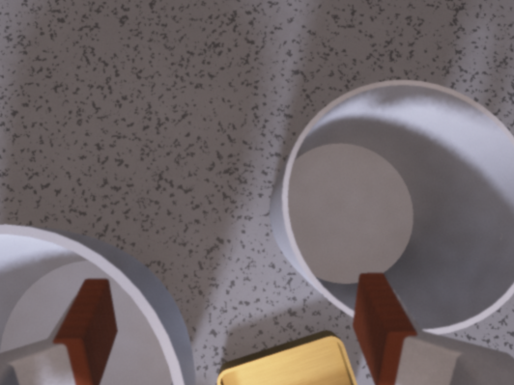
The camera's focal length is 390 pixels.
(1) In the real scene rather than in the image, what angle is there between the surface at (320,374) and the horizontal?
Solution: 0 deg
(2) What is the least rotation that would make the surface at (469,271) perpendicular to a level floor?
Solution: 0 deg
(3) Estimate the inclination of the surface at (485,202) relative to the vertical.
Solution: 0 deg
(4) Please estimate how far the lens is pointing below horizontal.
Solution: 85 deg
